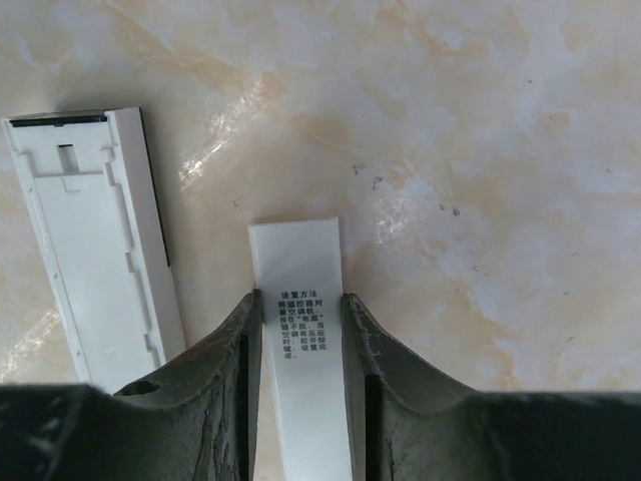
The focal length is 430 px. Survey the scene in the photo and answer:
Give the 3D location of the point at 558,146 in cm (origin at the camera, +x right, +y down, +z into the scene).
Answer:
(7.4, -2.9, 13.5)

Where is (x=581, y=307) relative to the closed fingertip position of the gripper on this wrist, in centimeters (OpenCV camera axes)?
(9.9, 0.2, 0.6)

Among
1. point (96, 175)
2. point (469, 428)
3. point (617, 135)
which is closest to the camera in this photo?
point (469, 428)

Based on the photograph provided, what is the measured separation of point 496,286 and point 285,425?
0.095m

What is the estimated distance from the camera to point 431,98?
5.08 inches

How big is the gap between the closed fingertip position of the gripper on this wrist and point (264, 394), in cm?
4.3

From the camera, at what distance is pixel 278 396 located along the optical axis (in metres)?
0.164

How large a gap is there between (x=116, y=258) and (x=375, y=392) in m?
0.083

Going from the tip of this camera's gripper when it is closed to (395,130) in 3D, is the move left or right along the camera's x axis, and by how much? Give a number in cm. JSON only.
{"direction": "right", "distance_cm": 2.8}

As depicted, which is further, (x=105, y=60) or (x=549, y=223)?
(x=549, y=223)

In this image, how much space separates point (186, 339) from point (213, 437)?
0.098 metres

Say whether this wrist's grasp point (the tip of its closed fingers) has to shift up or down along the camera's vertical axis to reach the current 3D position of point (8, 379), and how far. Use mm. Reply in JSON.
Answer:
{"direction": "down", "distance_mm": 31}

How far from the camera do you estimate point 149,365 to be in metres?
0.132

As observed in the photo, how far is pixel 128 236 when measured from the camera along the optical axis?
4.62 inches

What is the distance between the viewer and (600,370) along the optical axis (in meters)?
0.164

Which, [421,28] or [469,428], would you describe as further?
[421,28]

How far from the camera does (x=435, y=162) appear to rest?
13.6 cm

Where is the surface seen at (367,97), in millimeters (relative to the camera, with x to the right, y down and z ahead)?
(14, -42, 129)

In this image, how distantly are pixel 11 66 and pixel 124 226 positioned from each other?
6.0cm

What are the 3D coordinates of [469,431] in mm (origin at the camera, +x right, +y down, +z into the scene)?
(13, 17, 39)

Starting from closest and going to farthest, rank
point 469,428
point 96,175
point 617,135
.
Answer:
point 469,428 → point 96,175 → point 617,135

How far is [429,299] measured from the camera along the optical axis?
15.2cm

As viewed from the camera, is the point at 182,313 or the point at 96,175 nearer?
the point at 96,175

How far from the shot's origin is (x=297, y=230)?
14.2 centimetres

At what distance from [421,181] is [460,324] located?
0.055m

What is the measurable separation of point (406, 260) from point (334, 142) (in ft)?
0.151

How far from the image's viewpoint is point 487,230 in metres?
0.144
